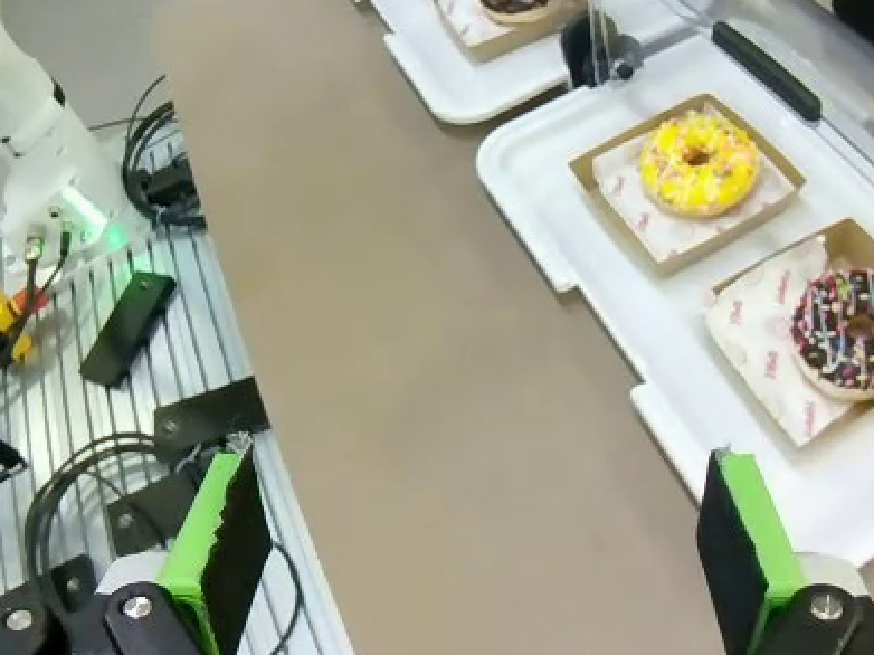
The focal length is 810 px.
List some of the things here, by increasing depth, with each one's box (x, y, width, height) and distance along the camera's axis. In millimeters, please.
- yellow donut: [639, 114, 121, 103], 637 mm
- cardboard food box: [570, 94, 235, 181], 653 mm

